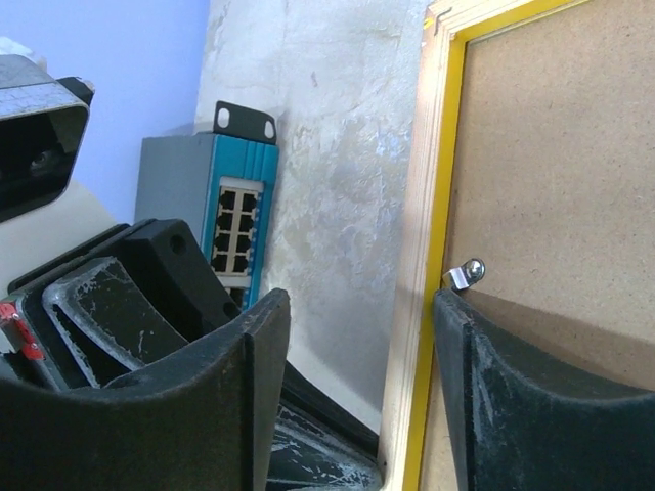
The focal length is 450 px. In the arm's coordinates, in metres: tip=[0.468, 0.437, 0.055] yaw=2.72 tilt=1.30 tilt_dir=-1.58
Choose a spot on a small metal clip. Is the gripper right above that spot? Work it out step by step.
Small metal clip: pixel (462, 276)
Spot straight below the gripper: (400, 300)
Gap right in the image ≈ 0.023 m
Gap up in the image ≈ 0.006 m
Image right, in the arm's axes = (cos(yaw), sin(yaw)) = (cos(2.72), sin(2.72)) = (-0.912, 0.409)
Image up, in the arm's axes = (-sin(yaw), cos(yaw)) = (-0.409, -0.912)
Move = gap right × image right + gap up × image up = 0.023 × (-0.912, 0.409) + 0.006 × (-0.409, -0.912) = (-0.023, 0.004) m
Goal = tip + move = (0.468, 0.437) + (-0.023, 0.004) = (0.445, 0.441) m
Distance to move = √((-0.023)² + 0.004²) = 0.023 m
Lined up (within 0.02 m)? 0.023 ≥ 0.02, so no
